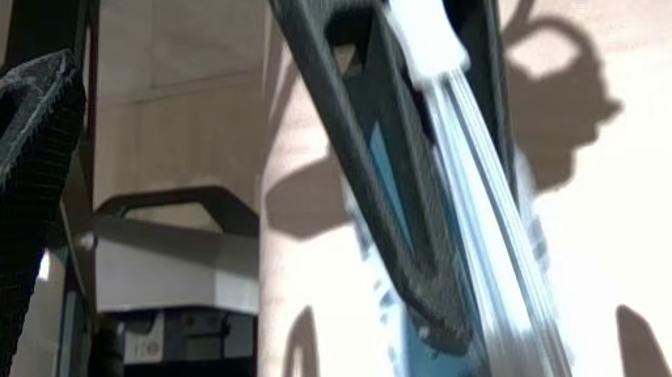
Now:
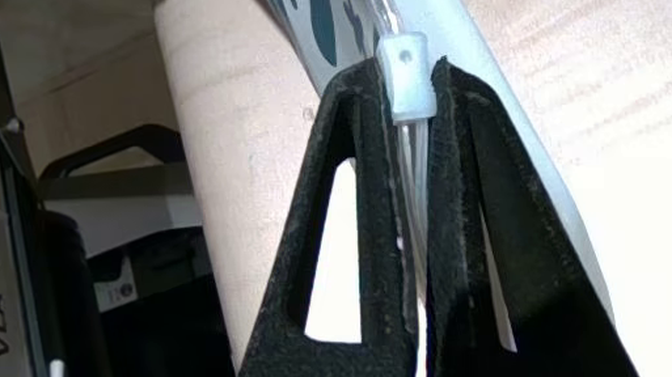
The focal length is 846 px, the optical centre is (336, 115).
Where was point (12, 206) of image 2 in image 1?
[66, 334]
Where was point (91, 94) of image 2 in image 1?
[168, 118]
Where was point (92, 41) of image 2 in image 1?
[183, 64]
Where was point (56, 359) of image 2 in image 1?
out of view
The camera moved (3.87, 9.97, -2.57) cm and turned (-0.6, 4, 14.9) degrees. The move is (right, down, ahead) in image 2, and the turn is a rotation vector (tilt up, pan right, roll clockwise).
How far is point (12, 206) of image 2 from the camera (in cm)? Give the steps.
In image 1: (66, 334)
Lens distortion: small
Corrected for the turn = (66, 334) rotated by (0.6, -4, -14.9) degrees = (67, 400)
Parallax in y = 400 - 206 = 194 px
Pixels from centre = 400 - 115 = 285 px
Depth = (focal length * move down - pixels from centre * move ahead) / parallax = (846 * 9.97 - 285 * (-2.57)) / 194 = (8434.62 - (-732.45)) / 194 = 9167.07 / 194 = 47.3 cm
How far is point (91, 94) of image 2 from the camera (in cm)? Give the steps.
In image 1: (168, 118)
Lens distortion: small
Corrected for the turn = (168, 118) rotated by (0.6, -4, -14.9) degrees = (112, 161)
Parallax in y = 161 - 94 = 67 px
Pixels from centre = 161 - 115 = 46 px
Depth = (focal length * move down - pixels from centre * move ahead) / parallax = (846 * 9.97 - 46 * (-2.57)) / 67 = (8434.62 - (-118.22)) / 67 = 8552.84 / 67 = 127.7 cm
